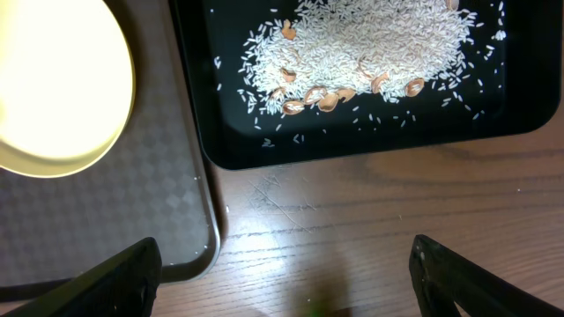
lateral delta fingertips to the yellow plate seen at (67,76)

Just about 200 millimetres left.

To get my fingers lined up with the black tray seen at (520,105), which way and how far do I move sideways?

I'd say 207 millimetres right.

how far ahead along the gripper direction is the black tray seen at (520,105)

170 millimetres in the pointing direction.

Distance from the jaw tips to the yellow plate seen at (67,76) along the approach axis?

Approx. 200 millimetres.

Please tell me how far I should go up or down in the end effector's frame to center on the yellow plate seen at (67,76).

Go 30 millimetres up.

